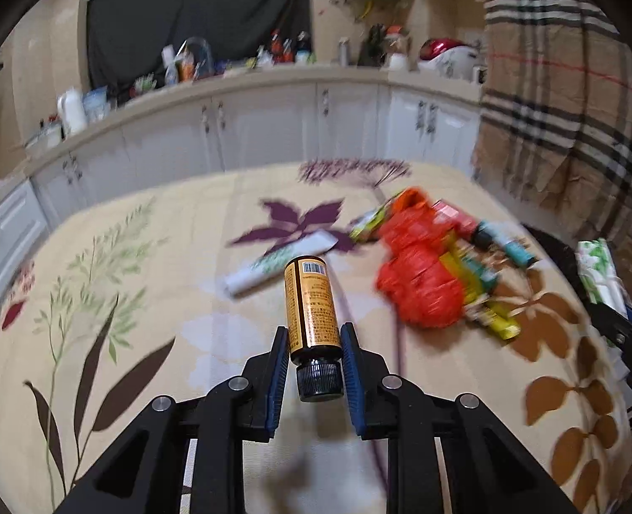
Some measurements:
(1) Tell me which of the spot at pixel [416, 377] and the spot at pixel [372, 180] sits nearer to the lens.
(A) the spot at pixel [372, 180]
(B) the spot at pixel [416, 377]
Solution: B
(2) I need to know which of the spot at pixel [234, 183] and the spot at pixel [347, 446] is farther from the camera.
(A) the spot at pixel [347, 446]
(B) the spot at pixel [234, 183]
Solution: B
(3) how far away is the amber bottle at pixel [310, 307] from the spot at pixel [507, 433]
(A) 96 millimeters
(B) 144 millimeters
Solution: A
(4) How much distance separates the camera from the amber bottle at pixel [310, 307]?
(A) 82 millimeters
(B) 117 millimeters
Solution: B
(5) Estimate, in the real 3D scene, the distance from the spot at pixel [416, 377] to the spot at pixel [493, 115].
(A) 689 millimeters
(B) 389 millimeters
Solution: A
